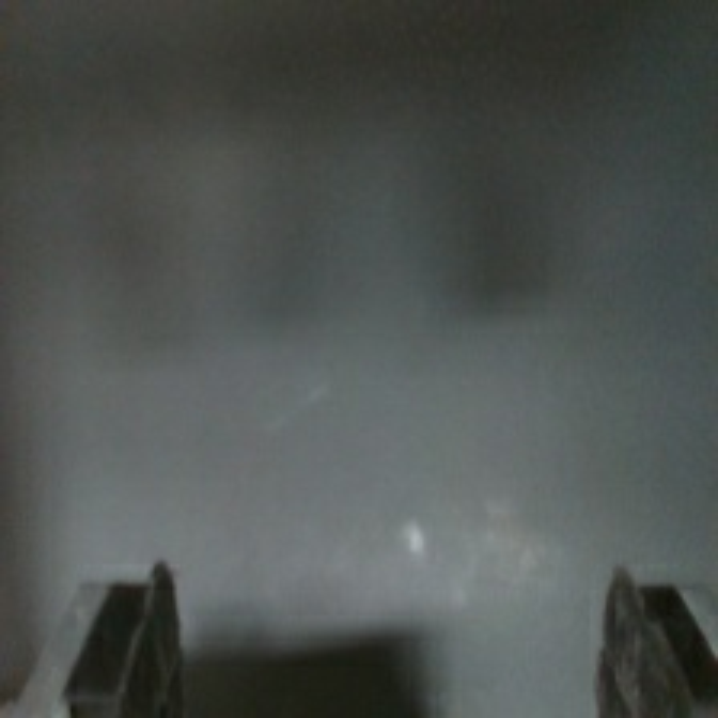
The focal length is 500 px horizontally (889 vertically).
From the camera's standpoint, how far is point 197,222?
0.102 meters

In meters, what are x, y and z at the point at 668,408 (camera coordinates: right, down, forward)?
(0.070, 0.007, 0.117)

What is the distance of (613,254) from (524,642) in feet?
0.187

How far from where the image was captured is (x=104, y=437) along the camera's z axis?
0.354ft

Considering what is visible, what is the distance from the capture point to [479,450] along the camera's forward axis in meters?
0.115

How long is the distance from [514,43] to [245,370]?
0.066 m

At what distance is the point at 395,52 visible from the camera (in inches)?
3.89

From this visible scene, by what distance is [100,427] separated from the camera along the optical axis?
0.108 meters

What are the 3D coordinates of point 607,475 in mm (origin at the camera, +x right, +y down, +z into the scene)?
(57, 16, 119)

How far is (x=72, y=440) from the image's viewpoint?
0.107 metres

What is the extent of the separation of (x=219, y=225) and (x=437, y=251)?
0.045m

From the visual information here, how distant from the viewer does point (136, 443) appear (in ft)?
0.357

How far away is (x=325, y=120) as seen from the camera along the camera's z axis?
10.0cm

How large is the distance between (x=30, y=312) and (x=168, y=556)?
4.0 centimetres

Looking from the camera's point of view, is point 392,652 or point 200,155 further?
point 392,652

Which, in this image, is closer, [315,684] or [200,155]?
[200,155]

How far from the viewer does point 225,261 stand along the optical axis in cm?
10.3

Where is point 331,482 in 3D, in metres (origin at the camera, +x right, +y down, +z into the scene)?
(-0.007, 0.016, 0.114)

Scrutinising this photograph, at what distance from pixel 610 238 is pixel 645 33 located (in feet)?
0.078

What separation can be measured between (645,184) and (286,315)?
0.077m
